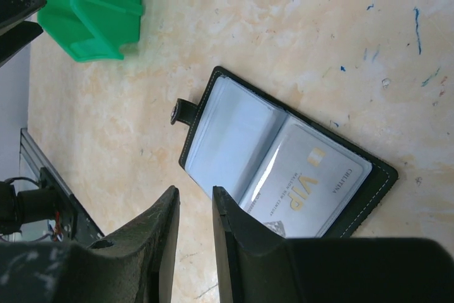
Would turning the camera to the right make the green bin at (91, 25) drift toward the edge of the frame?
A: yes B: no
A
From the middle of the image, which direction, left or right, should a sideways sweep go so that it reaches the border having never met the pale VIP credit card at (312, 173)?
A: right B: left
B
